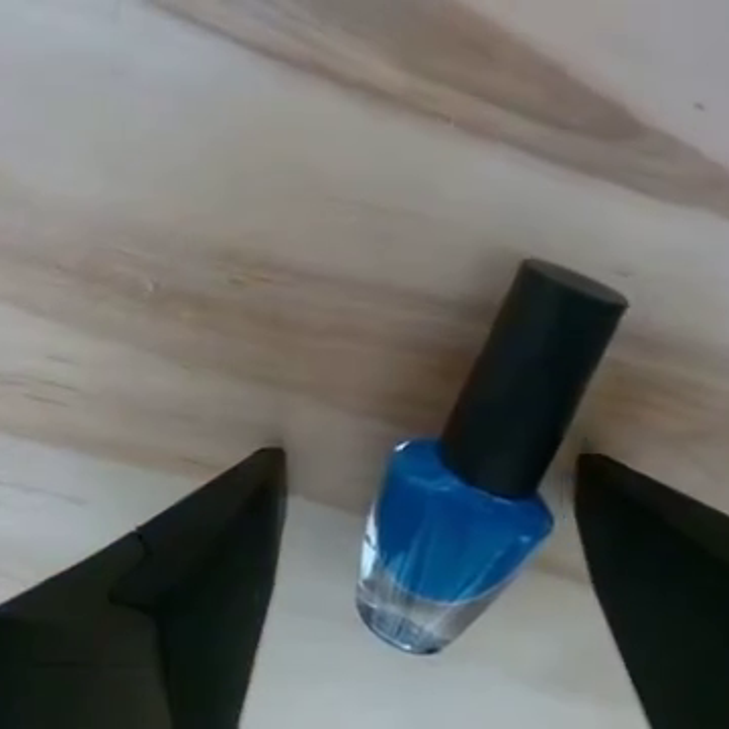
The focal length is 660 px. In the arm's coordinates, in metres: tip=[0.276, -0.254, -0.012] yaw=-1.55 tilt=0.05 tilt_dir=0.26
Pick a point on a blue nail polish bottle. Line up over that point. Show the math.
Blue nail polish bottle: pixel (454, 531)
Going straight down, the gripper lands at: (430, 477)
Gap right in the picture ≈ 0.002 m
Gap up in the picture ≈ 0.000 m
Picture right, in the arm's axes = (cos(yaw), sin(yaw)) = (cos(-1.55), sin(-1.55)) = (0.021, -1.000)
Picture up, in the arm's axes = (-sin(yaw), cos(yaw)) = (1.000, 0.021)
Move = gap right × picture right + gap up × picture up = 0.002 × (0.021, -1.000) + 0.000 × (1.000, 0.021) = (0.000, -0.002) m
Goal = tip + move = (0.276, -0.254) + (0.000, -0.002) = (0.276, -0.256) m
Distance to move = √(0.000² + (-0.002)²) = 0.002 m
Lined up already (within 0.02 m)? 0.002 < 0.02, so yes
